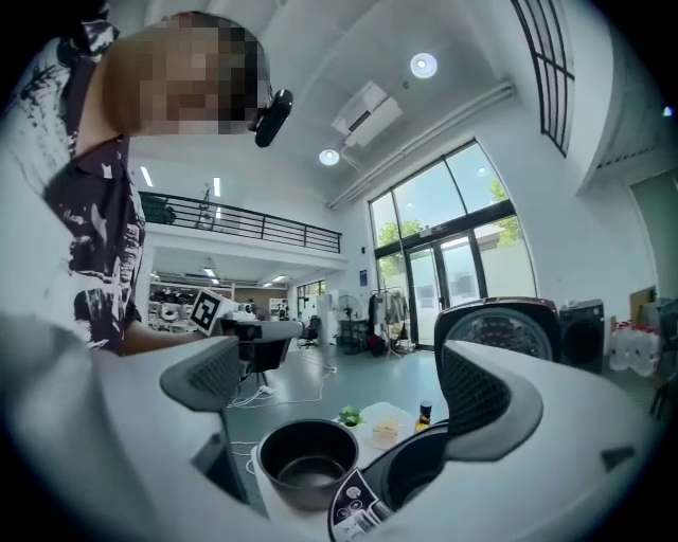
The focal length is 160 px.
Tell me if pixel (304, 191) is beyond 4 metres from the camera. True or false? -> True.
Estimate depth: pixel (482, 231). Measure in m. -> 2.45 metres.
Is pixel (447, 166) less than 1 metre away from where the picture was taken? True or false? -> False.
How far do you reckon pixel (387, 320) is from pixel (304, 191) (m)? -> 4.74 metres.
Tell me the distance from the camera to pixel (298, 227). Measure in m. -> 4.85 metres.
What's the distance from my viewpoint to pixel (344, 379) (m)? -> 2.21 metres.
